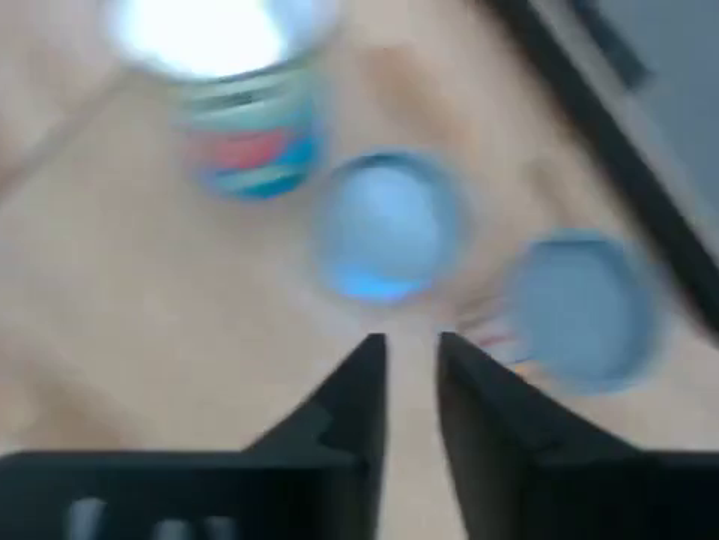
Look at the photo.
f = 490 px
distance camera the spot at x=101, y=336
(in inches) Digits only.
8.2

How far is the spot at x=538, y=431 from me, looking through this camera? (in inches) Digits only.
2.4

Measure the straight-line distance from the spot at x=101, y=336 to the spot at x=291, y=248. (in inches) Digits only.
3.6

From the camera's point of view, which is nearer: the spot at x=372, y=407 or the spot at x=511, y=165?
spot at x=372, y=407

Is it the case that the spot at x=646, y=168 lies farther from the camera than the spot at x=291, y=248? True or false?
true

